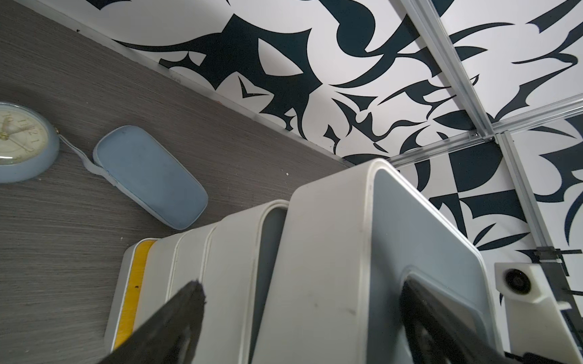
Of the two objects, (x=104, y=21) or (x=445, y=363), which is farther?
(x=104, y=21)

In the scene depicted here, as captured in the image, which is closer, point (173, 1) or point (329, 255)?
point (329, 255)

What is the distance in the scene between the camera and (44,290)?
0.970ft

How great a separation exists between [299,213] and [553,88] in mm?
768

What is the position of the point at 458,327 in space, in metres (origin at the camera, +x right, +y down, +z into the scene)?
(0.051, 0.041, 0.069)

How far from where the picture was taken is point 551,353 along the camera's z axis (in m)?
0.184

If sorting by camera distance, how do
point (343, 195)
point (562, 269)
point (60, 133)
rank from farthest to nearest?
point (562, 269) → point (60, 133) → point (343, 195)

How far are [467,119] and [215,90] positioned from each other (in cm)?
69.9

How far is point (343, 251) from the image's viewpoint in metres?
0.094

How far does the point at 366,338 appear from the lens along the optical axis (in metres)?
0.079

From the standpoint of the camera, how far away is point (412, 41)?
416 millimetres

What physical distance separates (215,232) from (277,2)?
0.357 metres

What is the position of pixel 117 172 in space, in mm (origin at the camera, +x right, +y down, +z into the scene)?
(-253, -14, 337)

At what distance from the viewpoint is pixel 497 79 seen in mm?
491

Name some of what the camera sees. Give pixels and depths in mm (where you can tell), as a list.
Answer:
- blue-grey soft pouch [147, 176]: 358 mm
- small blue-grey clock [7, 140]

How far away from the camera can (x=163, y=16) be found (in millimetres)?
366

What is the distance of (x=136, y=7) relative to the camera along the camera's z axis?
35.2 cm

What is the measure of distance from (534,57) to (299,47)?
0.481m
